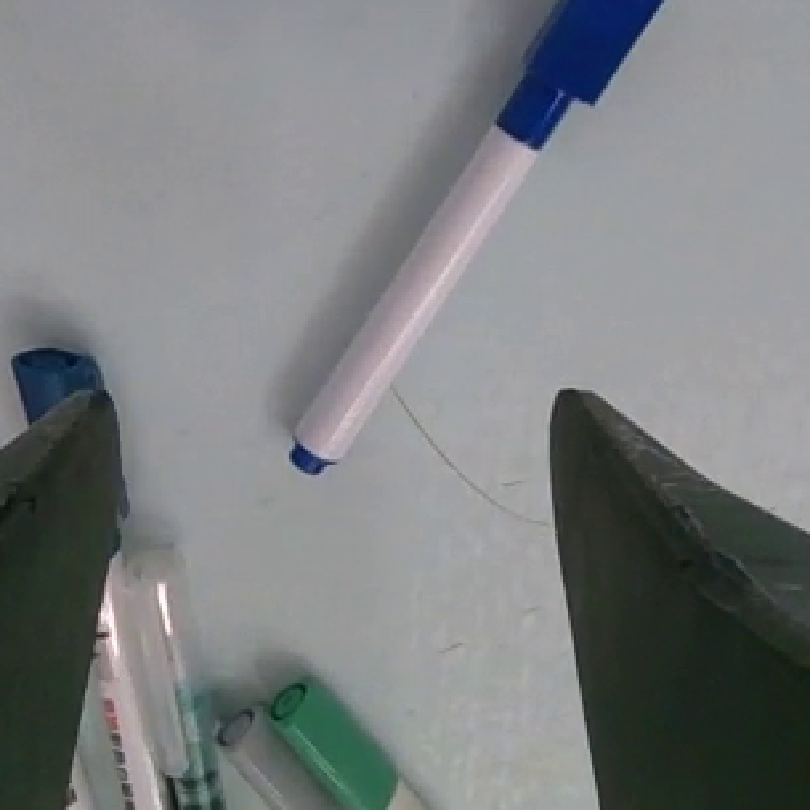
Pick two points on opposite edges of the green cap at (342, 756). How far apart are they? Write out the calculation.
Actual size ≈ 3.3 cm
Edge pixels: (285, 690), (386, 807)
Size in pixels = √((386 − 285)² + (807 − 690)²) = 155 px
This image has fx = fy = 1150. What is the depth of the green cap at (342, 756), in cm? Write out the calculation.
Depth = focal length × actual size ÷ size in pixels = 1150 × 3.3 ÷ 155 = 24.5 cm
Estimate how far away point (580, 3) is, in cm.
17.2
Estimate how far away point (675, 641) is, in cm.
9.1
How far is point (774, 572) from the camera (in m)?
0.087
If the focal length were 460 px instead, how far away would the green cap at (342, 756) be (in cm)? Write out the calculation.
Depth = focal length × actual size ÷ size in pixels = 460 × 3.3 ÷ 155 = 9.8 cm
